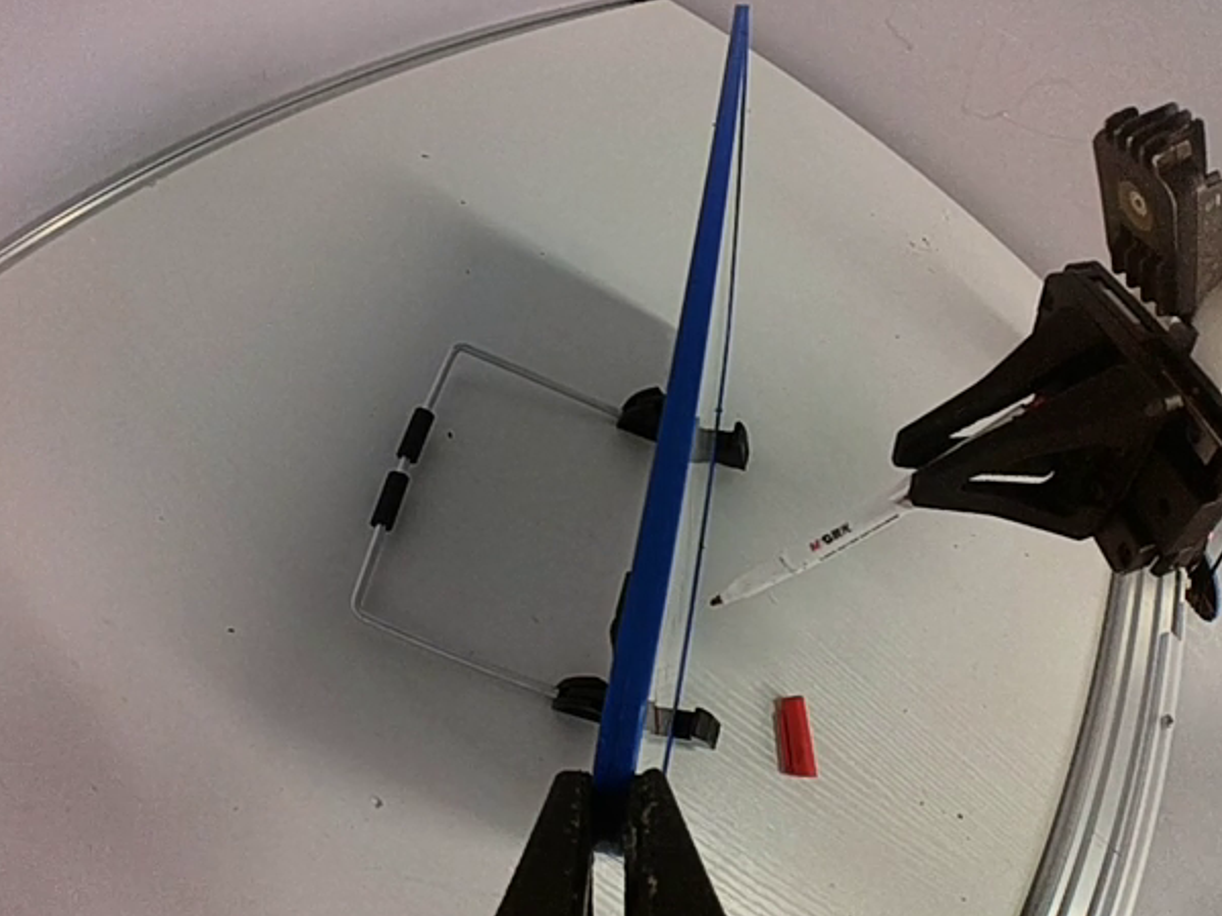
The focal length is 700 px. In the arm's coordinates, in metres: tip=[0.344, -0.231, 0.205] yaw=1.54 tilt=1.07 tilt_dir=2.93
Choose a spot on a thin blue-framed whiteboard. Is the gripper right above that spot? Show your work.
Thin blue-framed whiteboard: pixel (678, 502)
Where the gripper would land: (469, 827)
Offset right in the image ≈ 0.006 m
Offset up in the image ≈ 0.042 m
Image right, in the arm's axes = (cos(yaw), sin(yaw)) = (cos(1.54), sin(1.54)) = (0.031, 1.000)
Image up, in the arm's axes = (-sin(yaw), cos(yaw)) = (-1.000, 0.031)
Move = offset right * image right + offset up * image up = 0.006 * (0.031, 1.000) + 0.042 * (-1.000, 0.031) = (-0.042, 0.007) m
Target = tip + move = (0.344, -0.231) + (-0.042, 0.007) = (0.302, -0.224) m
Length of the move = sqrt((-0.042)^2 + 0.007^2) = 0.043 m
Lined up (within 0.02 m)? 0.043 >= 0.02, so no
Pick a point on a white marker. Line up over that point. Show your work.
White marker: pixel (876, 519)
Where the gripper would land: (469, 827)
Offset right in the image ≈ 0.104 m
Offset up in the image ≈ 0.088 m
Image right, in the arm's axes = (cos(yaw), sin(yaw)) = (cos(1.54), sin(1.54)) = (0.031, 1.000)
Image up, in the arm's axes = (-sin(yaw), cos(yaw)) = (-1.000, 0.031)
Move = offset right * image right + offset up * image up = 0.104 * (0.031, 1.000) + 0.088 * (-1.000, 0.031) = (-0.085, 0.107) m
Target = tip + move = (0.344, -0.231) + (-0.085, 0.107) = (0.259, -0.124) m
Length of the move = sqrt((-0.085)^2 + 0.107^2) = 0.137 m
Lined up before the move (within 0.02 m)? 0.137 >= 0.02, so no
